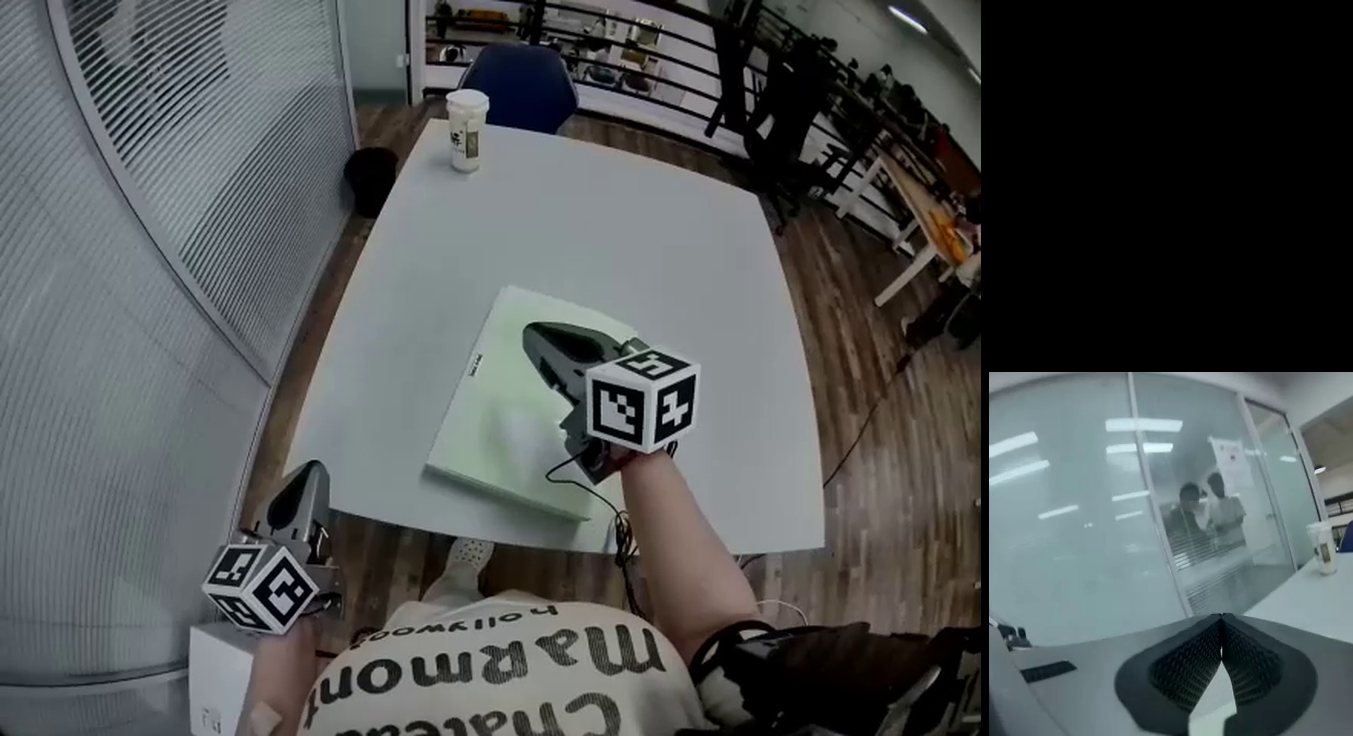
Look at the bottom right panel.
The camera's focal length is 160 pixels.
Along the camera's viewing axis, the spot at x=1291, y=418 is 131 centimeters out.
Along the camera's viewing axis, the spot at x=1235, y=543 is 107 centimeters out.
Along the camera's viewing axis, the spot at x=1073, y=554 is 82 centimeters out.
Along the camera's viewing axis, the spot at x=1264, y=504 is 115 centimeters out.
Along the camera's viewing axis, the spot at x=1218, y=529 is 103 centimeters out.
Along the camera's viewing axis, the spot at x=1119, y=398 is 84 centimeters out.
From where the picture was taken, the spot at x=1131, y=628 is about 89 centimeters away.
